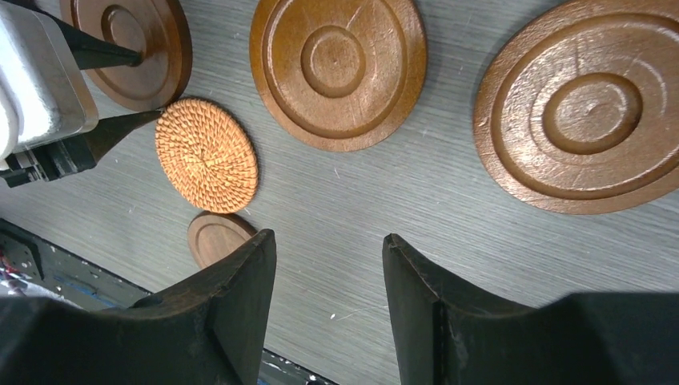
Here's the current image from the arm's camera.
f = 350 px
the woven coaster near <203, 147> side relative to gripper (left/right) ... left
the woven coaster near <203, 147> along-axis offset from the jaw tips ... 12.3cm
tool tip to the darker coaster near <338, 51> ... 11.6cm
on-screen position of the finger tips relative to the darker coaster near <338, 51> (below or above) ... below
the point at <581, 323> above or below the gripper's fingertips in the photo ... below
